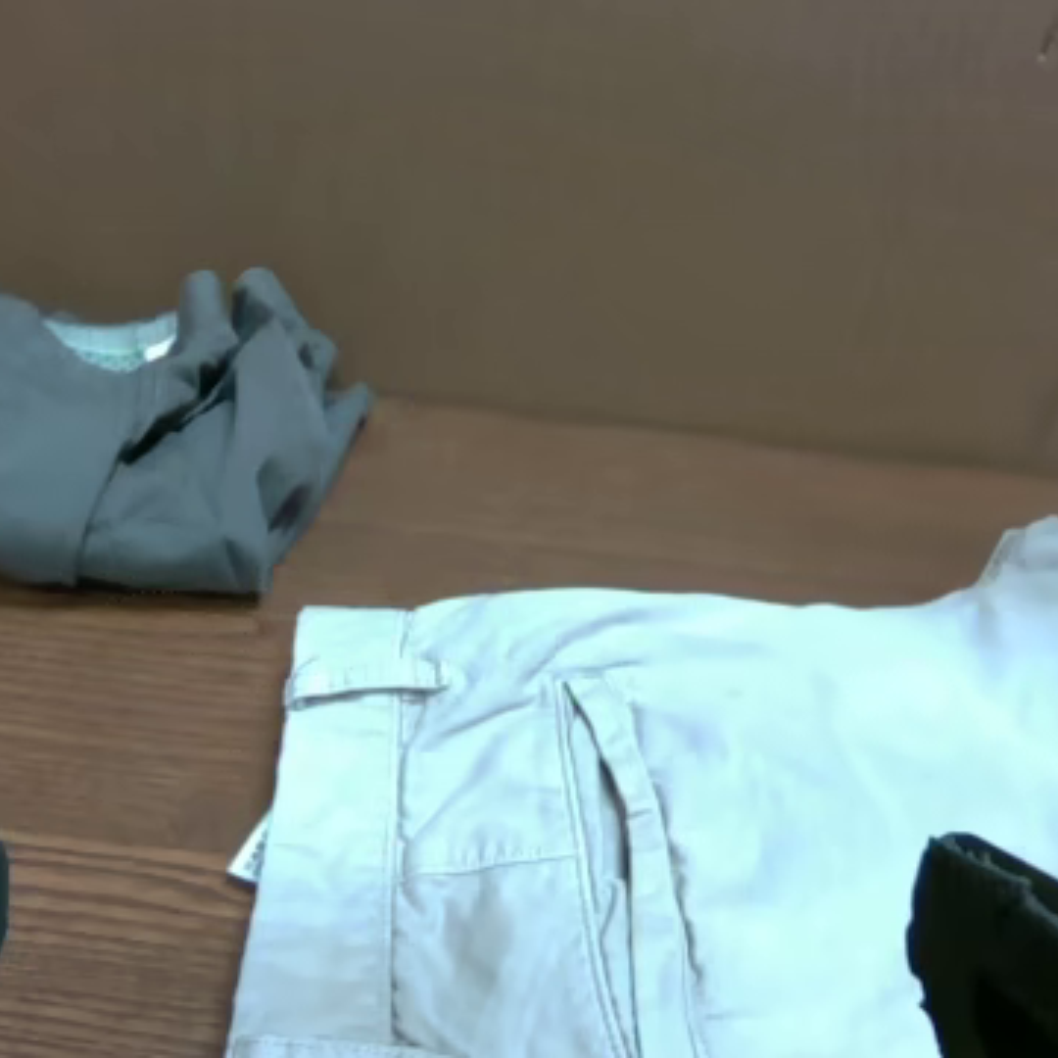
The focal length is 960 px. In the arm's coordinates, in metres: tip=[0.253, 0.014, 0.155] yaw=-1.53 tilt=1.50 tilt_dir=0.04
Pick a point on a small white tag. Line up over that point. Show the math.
Small white tag: pixel (248, 862)
Spot straight below the gripper: below the picture
Offset right in the picture ≈ -0.047 m
Offset up in the picture ≈ 0.134 m
Picture right, in the arm's axes = (cos(yaw), sin(yaw)) = (cos(-1.53), sin(-1.53)) = (0.041, -0.999)
Picture up, in the arm's axes = (-sin(yaw), cos(yaw)) = (0.999, 0.041)
Move = offset right * picture right + offset up * picture up = -0.047 * (0.041, -0.999) + 0.134 * (0.999, 0.041) = (0.132, 0.052) m
New position = tip + move = (0.253, 0.014) + (0.132, 0.052) = (0.385, 0.066) m
Length of the move = sqrt(0.132^2 + 0.052^2) = 0.142 m
Lined up already (within 0.02 m)? 0.142 >= 0.02, so no
